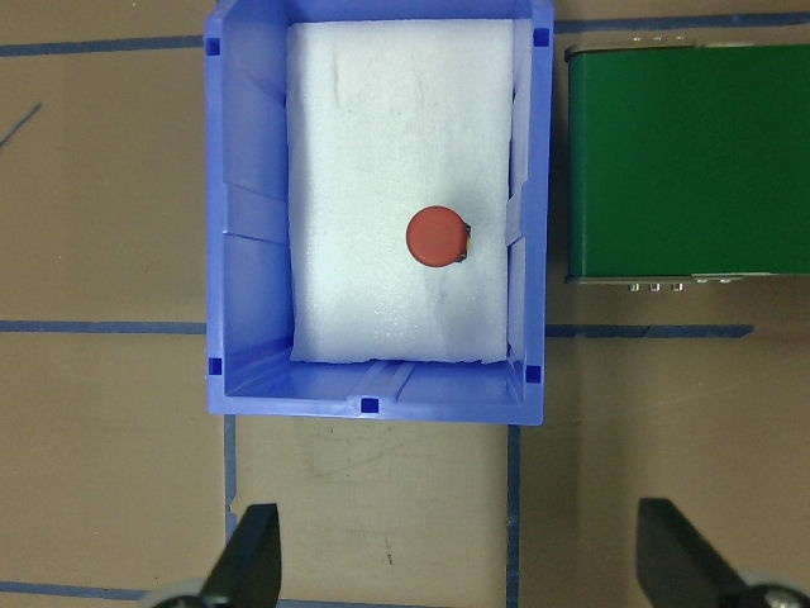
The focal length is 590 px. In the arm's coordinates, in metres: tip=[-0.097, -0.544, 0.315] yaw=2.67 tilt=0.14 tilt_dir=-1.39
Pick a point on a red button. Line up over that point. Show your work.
Red button: at (437, 234)
Spot straight below the gripper: (458, 402)
Gap right in the image ≈ -0.012 m
Gap up in the image ≈ 0.101 m
Image right, in the arm's axes = (cos(yaw), sin(yaw)) = (cos(2.67), sin(2.67)) = (-0.891, 0.454)
Image up, in the arm's axes = (-sin(yaw), cos(yaw)) = (-0.454, -0.891)
Move = gap right × image right + gap up × image up = -0.012 × (-0.891, 0.454) + 0.101 × (-0.454, -0.891) = (-0.035, -0.095) m
Target = tip + move = (-0.097, -0.544) + (-0.035, -0.095) = (-0.132, -0.639) m
Distance to move = √((-0.035)² + (-0.095)²) = 0.101 m
Already lined up (within 0.02 m)? 0.101 ≥ 0.02, so no
